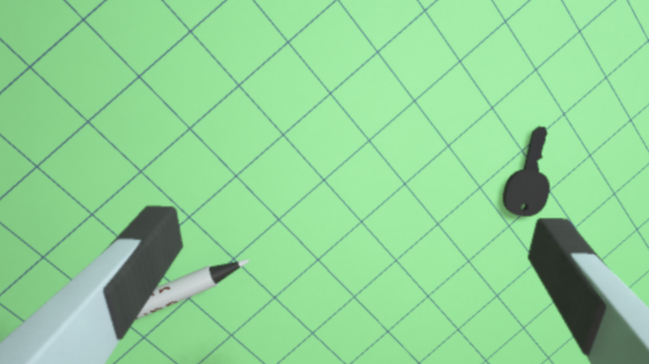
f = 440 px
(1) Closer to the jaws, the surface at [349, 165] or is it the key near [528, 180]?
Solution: surface at [349, 165]
